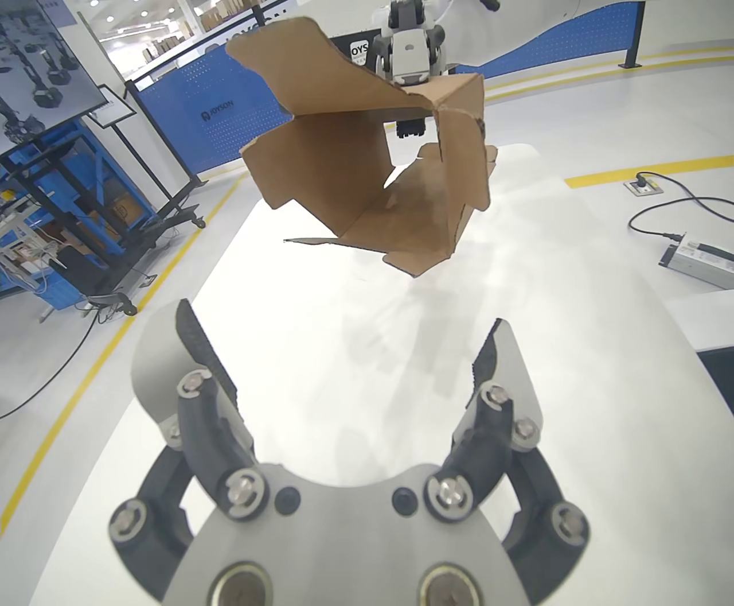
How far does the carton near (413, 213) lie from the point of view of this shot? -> 20.2 centimetres
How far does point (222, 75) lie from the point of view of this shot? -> 242.1 centimetres
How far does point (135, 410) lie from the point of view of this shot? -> 33.0 centimetres
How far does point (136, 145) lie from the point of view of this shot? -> 257.1 centimetres
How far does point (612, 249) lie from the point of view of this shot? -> 30.3 centimetres
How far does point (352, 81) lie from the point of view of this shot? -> 10.6 centimetres
